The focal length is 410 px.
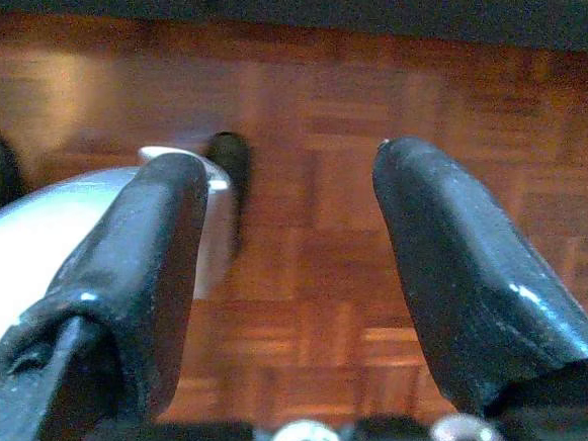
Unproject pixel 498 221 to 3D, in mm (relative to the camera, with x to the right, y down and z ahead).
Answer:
(32, 0, 62)

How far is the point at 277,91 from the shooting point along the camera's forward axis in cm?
60.5

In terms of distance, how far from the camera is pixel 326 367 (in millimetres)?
724

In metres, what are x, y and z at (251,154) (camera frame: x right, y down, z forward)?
(-0.066, -0.103, 0.623)

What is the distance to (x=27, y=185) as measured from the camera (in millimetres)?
610

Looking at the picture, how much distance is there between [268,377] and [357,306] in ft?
0.68

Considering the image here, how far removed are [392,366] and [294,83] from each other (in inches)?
20.62

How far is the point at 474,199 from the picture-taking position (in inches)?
2.58

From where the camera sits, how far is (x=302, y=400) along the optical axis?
737 mm

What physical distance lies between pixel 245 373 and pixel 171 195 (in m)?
0.71

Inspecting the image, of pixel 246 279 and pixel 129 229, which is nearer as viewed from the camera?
pixel 129 229

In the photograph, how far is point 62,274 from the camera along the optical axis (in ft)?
0.20

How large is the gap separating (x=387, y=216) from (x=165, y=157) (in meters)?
0.05

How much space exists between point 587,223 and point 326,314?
49.9 cm

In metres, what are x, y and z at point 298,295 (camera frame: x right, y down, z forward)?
(0.008, 0.129, 0.687)

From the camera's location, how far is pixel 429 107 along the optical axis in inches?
24.80

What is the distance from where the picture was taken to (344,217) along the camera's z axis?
658 mm

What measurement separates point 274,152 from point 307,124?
0.07 m

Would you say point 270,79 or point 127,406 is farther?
point 270,79

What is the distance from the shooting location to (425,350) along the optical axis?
0.247 feet

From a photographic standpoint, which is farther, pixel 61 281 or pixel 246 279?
pixel 246 279
